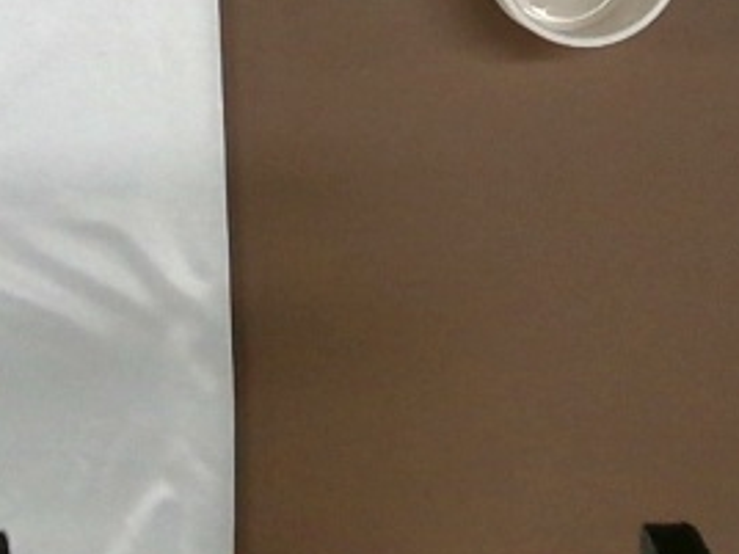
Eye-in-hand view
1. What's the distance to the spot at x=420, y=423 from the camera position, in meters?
0.641
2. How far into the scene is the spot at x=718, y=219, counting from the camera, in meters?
0.607
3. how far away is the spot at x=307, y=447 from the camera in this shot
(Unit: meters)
0.647
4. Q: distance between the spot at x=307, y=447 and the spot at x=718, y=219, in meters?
0.274
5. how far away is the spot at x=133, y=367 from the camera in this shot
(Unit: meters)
0.637
